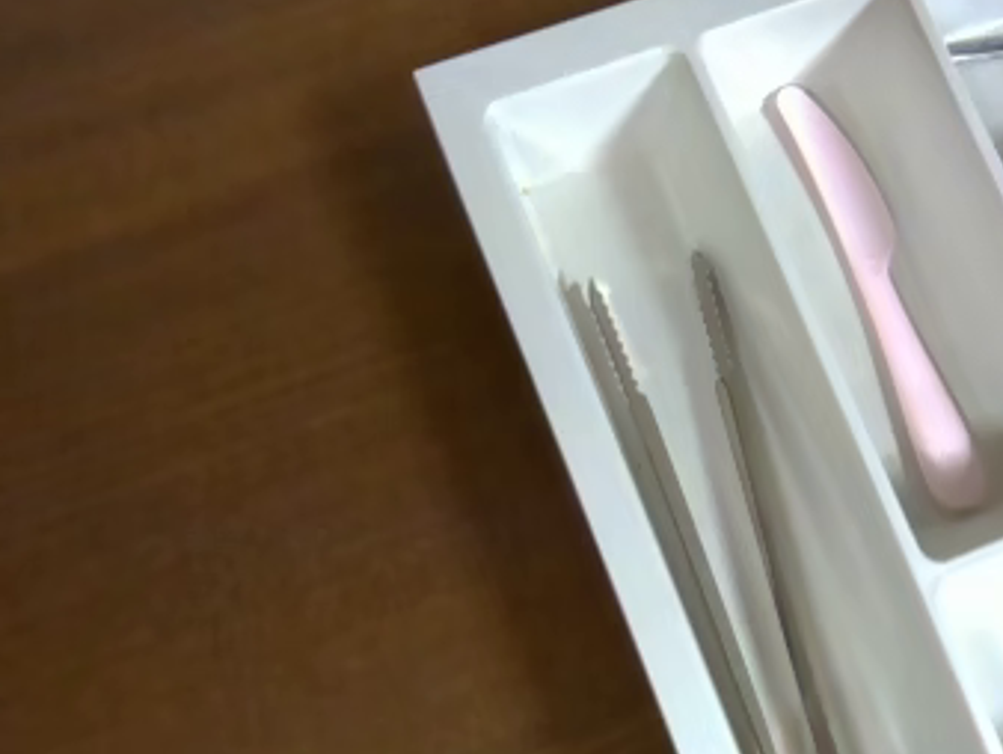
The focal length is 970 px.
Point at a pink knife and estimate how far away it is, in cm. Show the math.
Location: (879, 286)
Edge pixels: (794, 85), (974, 505)
Size in the image = √((974 − 794)² + (505 − 85)²) = 457 px
Physical size ≈ 17.5 cm
Distance from the camera = focal length × physical size ÷ size in the image = 970 × 17.5 ÷ 457 = 37.1 cm
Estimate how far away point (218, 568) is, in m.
0.350
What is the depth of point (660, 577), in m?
0.304
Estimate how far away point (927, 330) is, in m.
0.365
